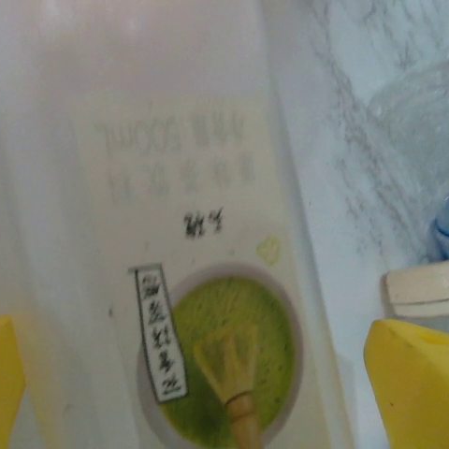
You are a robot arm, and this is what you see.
Q1. Relative to the gripper, how far over to the left or right is the milky translucent bottle at (177, 187)?
A1. Left: 7 mm

Q2. Self-check: in my camera frame, up or down to aim at the milky translucent bottle at (177, 187)?
A2. Up

Q3. How far from the camera would you say the milky translucent bottle at (177, 187) is?
A3. 120 mm

